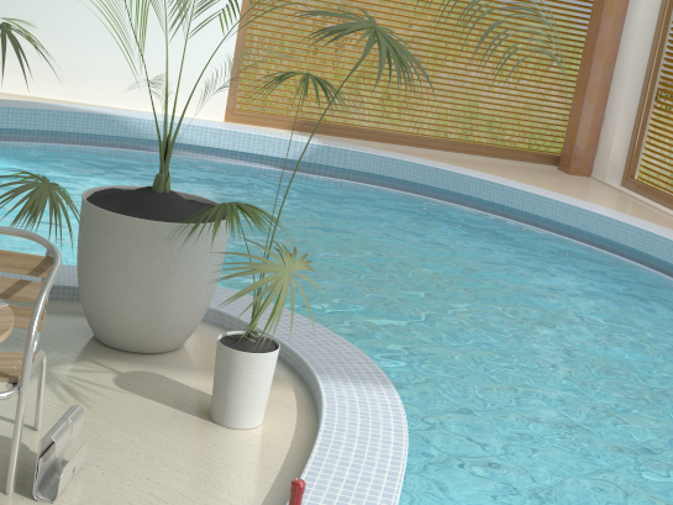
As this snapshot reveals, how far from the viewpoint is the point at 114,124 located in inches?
422

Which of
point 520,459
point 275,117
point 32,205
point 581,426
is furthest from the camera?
point 275,117

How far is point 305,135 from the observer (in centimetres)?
1203

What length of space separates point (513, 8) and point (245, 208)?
4.40 ft

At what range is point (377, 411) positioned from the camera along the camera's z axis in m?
4.56

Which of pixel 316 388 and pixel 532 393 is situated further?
pixel 532 393

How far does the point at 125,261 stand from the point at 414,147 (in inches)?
311

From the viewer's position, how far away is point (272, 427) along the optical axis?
175 inches

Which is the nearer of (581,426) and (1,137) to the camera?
(581,426)

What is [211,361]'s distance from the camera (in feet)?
16.6

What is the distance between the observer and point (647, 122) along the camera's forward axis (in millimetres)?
12287

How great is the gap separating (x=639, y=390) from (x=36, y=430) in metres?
3.64

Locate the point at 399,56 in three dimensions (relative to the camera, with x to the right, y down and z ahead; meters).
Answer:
(0.23, -0.70, 3.90)

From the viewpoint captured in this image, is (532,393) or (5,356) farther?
(532,393)

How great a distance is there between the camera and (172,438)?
4216 millimetres

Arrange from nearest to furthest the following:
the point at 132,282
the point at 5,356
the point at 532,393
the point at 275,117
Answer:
the point at 5,356 < the point at 132,282 < the point at 532,393 < the point at 275,117

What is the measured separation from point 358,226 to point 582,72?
4.55 m

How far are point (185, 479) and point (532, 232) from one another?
6.87 meters

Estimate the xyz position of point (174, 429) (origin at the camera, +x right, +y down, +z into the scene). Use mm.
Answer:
(-612, 672, 4303)

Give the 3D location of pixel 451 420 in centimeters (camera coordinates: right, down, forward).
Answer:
(58, 84, 549)

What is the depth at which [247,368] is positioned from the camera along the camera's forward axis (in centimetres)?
430

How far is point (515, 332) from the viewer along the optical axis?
709 cm

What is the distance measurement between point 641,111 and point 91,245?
356 inches
